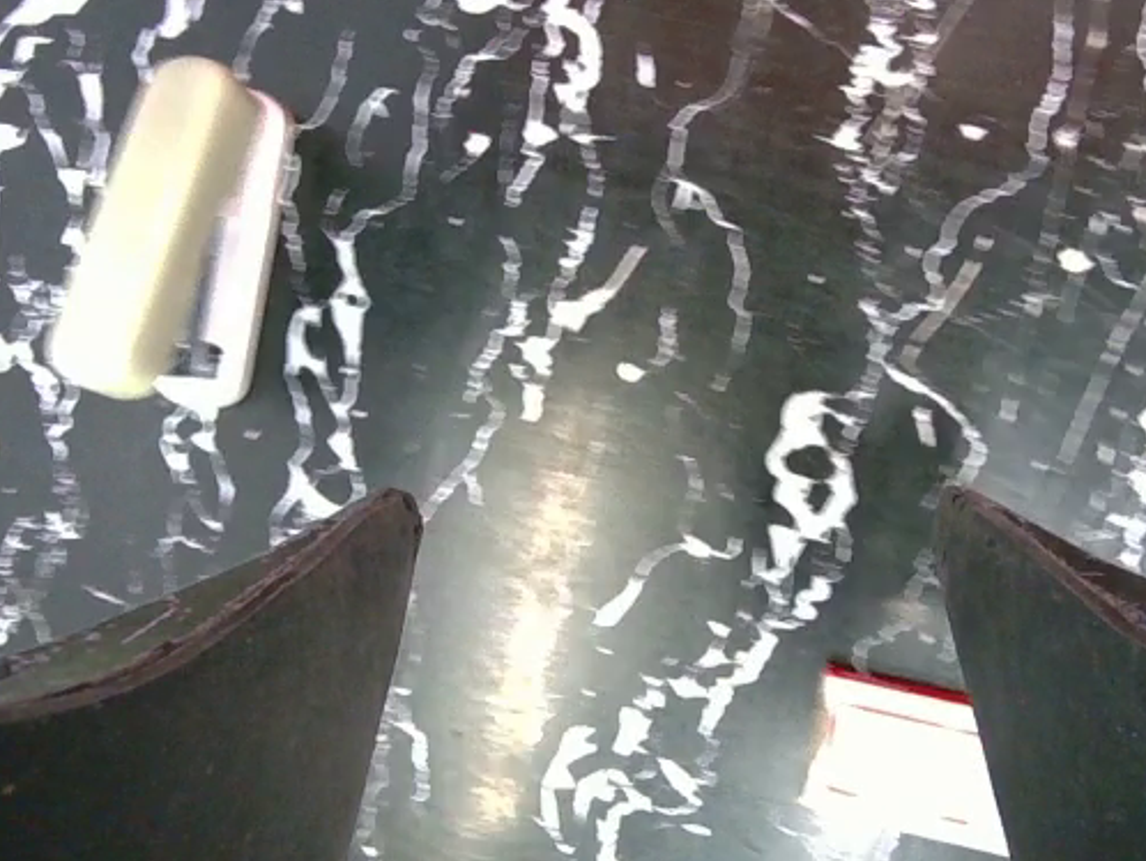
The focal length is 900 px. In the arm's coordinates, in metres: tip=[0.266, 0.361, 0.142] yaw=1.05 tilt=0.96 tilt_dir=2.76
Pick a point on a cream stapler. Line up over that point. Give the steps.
Cream stapler: at (164, 293)
Spot straight below the gripper: (767, 495)
Error right in the picture ≈ -0.166 m
Error up in the picture ≈ 0.060 m
Picture right, in the arm's axes = (cos(yaw), sin(yaw)) = (cos(1.05), sin(1.05)) = (0.498, 0.867)
Picture up, in the arm's axes = (-sin(yaw), cos(yaw)) = (-0.867, 0.498)
Move = error right × picture right + error up × picture up = -0.166 × (0.498, 0.867) + 0.060 × (-0.867, 0.498) = (-0.135, -0.114) m
Goal = tip + move = (0.266, 0.361) + (-0.135, -0.114) = (0.131, 0.247) m
Length of the move = √((-0.135)² + (-0.114)²) = 0.177 m
Already lined up (within 0.02 m)? 0.177 ≥ 0.02, so no
